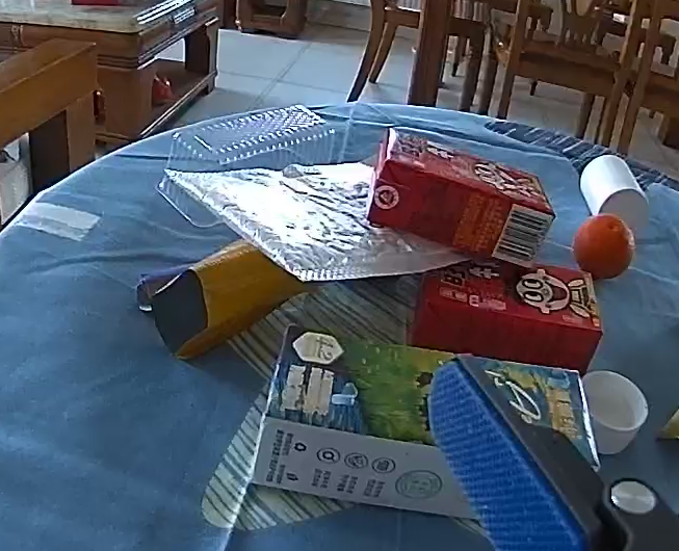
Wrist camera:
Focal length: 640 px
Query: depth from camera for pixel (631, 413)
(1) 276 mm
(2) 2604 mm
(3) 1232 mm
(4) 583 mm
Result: (1) 276 mm
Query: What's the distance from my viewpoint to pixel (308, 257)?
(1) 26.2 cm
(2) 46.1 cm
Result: (1) 26.2 cm
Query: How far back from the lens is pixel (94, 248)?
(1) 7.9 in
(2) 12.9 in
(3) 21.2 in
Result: (2) 12.9 in
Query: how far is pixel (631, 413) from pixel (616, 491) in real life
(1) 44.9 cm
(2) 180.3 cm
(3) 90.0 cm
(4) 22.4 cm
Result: (4) 22.4 cm
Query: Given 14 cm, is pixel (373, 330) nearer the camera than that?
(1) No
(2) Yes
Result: (1) No
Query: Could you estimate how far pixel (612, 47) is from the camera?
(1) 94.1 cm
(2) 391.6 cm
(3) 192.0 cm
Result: (3) 192.0 cm
